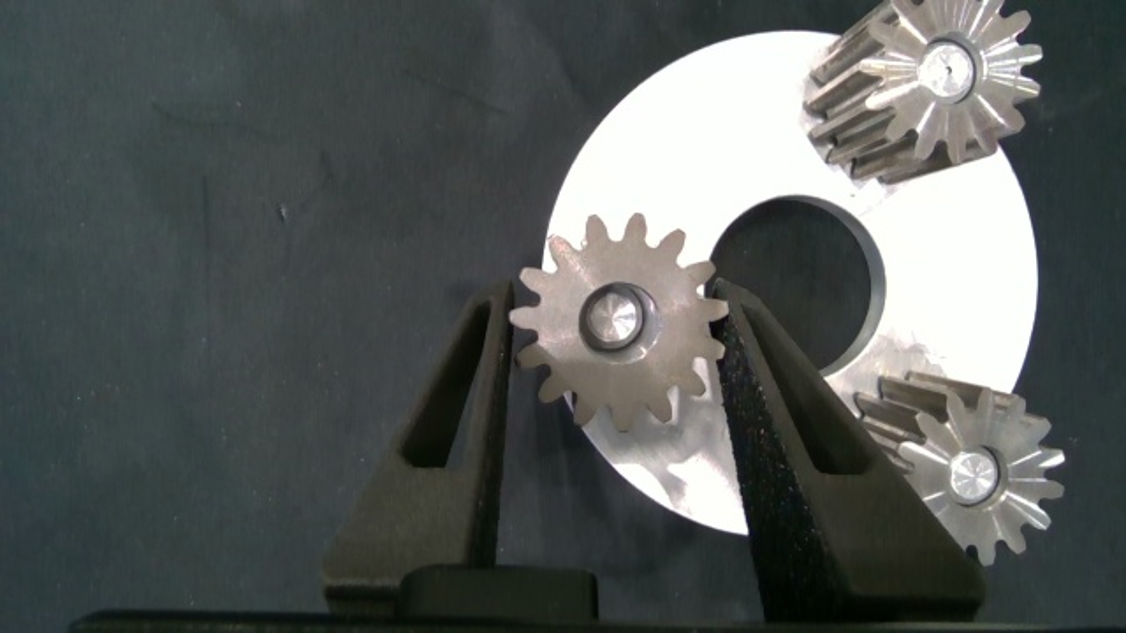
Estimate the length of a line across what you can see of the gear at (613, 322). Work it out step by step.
Physical size ≈ 3.7 cm
Endpoints: (512, 322), (708, 322)
Size in pixels = 708 - 512 = 196 px
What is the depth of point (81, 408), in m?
0.154
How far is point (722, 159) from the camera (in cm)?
15.1
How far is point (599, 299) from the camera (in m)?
0.122
